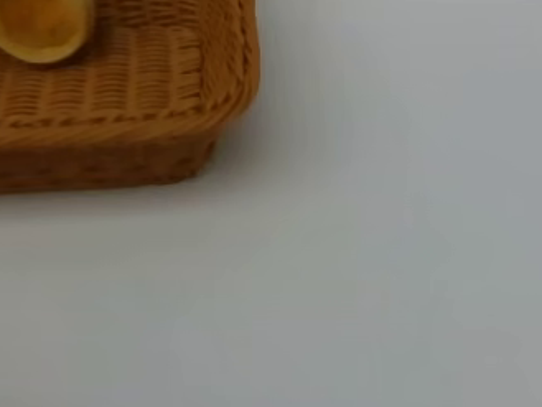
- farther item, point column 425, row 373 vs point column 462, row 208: point column 462, row 208
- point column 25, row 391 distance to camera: 0.444 m
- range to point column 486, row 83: 0.589 m
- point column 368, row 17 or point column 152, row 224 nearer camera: point column 152, row 224
